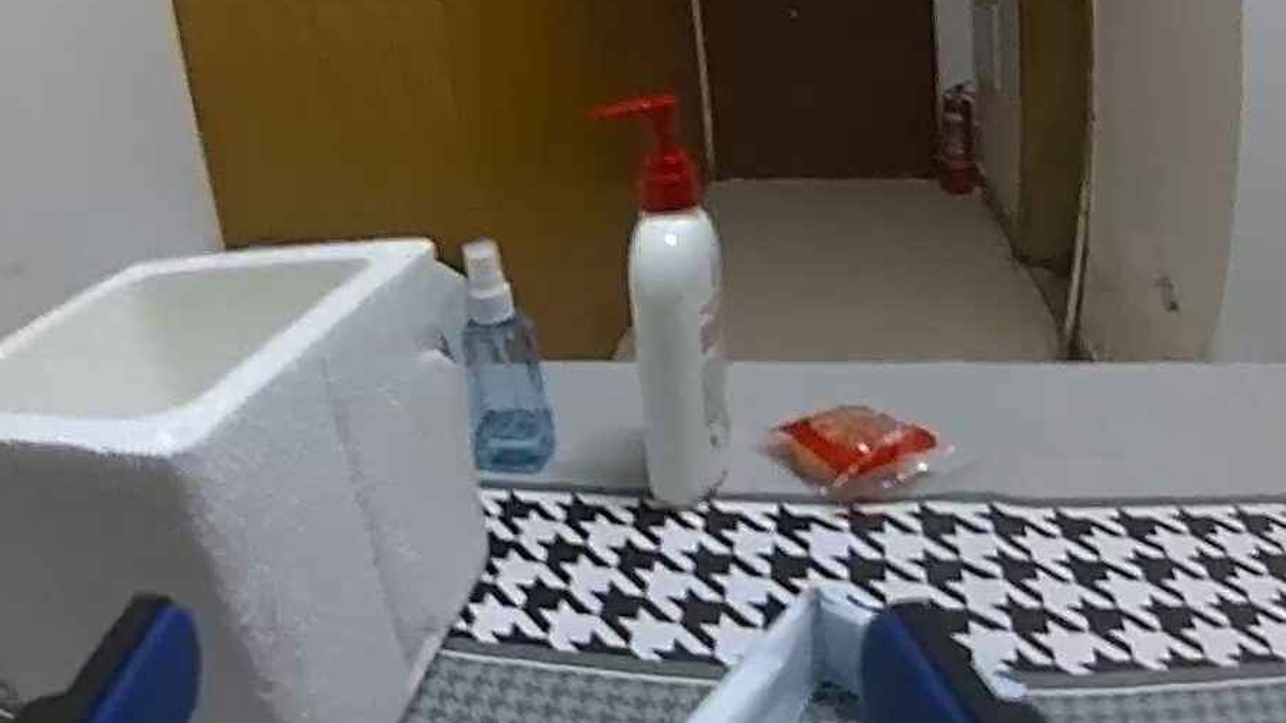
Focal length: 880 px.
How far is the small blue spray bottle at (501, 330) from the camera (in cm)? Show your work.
Actual size ≈ 13.2 cm
Edge pixels: (491, 241), (518, 473)
Size in the image = sqrt((518 - 491)^2 + (473 - 241)^2) = 234 px
Distance = focal length * actual size / size in the image = 880 * 13.2 / 234 = 49.6 cm
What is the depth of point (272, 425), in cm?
25.4
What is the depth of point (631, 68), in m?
2.571
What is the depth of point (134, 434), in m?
0.228
